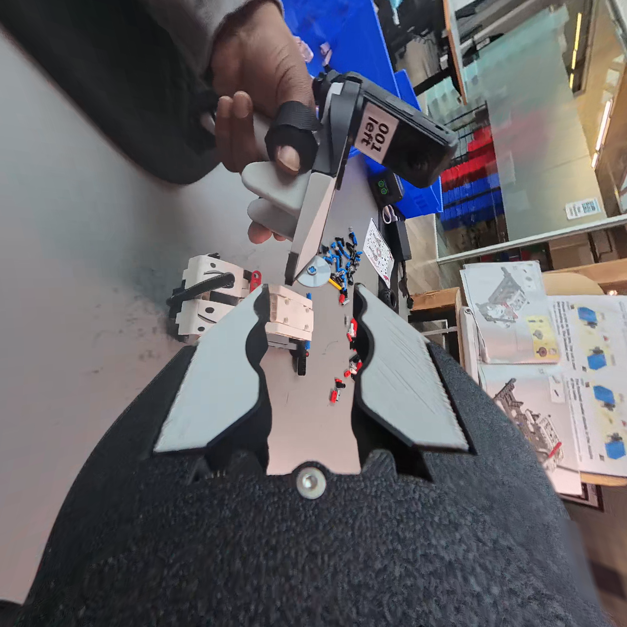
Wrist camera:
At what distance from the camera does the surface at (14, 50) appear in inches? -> 6.9 inches
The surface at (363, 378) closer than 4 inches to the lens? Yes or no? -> Yes
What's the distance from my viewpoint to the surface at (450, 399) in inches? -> 2.9 inches
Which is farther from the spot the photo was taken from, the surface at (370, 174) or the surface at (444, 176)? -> The surface at (444, 176)
